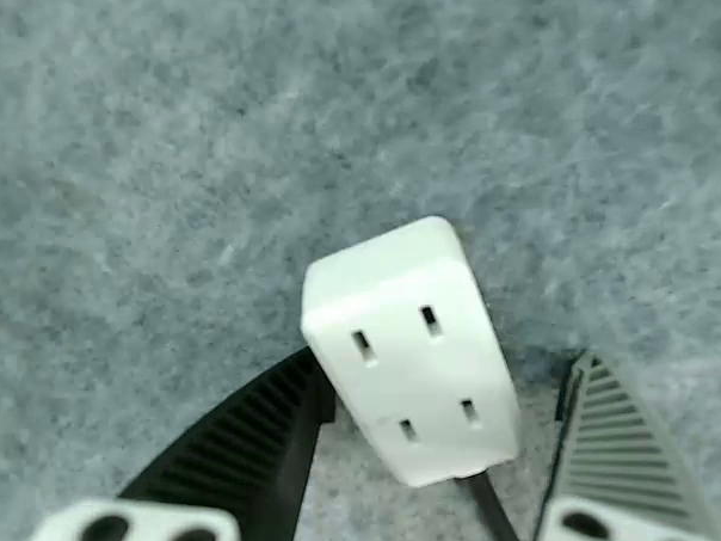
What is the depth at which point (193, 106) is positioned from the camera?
9.6cm

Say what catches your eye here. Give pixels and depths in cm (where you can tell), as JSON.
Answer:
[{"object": "white outlet block", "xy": [408, 349], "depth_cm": 9.3}, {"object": "black cable", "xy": [486, 509]}]

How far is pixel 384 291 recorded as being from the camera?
0.089 metres

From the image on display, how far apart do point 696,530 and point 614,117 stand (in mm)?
66

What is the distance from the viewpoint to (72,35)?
3.63 inches

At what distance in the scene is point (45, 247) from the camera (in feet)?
0.354

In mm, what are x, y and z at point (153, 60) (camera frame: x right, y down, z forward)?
(-36, -36, 93)

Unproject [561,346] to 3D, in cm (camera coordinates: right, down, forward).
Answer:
(4.2, 1.6, 11.3)

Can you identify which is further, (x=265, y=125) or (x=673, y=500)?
(x=265, y=125)

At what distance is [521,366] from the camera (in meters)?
0.115

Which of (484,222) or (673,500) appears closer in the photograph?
(673,500)

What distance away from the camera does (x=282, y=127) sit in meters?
0.097

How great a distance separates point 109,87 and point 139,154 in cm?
1.2

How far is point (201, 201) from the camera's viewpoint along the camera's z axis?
0.338 ft

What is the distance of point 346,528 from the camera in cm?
13.6

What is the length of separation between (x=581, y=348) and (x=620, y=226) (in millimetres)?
27

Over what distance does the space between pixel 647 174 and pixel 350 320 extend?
0.197 ft
